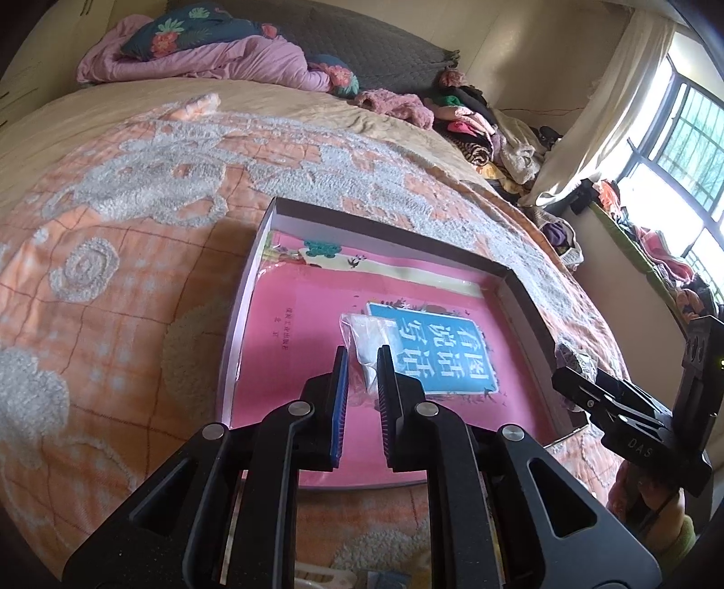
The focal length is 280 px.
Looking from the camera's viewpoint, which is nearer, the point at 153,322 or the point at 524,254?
the point at 153,322

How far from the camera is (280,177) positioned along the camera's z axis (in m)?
0.341

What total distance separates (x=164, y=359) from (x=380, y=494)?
0.154m

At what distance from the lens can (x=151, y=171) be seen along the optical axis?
25.4 centimetres

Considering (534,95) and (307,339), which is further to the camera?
(534,95)

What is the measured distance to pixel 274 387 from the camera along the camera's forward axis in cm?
15.8

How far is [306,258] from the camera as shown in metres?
0.251

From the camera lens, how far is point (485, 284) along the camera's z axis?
0.336 m

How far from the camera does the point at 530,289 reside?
401 millimetres

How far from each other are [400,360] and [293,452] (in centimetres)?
15.2

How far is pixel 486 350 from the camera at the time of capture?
25.3 centimetres

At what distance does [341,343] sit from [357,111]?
1104 mm

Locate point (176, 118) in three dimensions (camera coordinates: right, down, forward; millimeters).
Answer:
(-359, -331, 379)

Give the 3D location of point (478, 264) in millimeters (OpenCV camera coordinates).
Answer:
(145, -30, 322)

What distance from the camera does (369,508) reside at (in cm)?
12.3

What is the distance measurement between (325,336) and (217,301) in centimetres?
8.4

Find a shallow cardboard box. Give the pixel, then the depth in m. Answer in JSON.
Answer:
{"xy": [525, 294], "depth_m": 0.305}

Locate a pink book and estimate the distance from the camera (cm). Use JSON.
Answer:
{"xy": [298, 344], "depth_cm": 18.6}

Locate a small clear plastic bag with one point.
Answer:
[369,335]

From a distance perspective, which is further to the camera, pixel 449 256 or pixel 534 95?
pixel 534 95
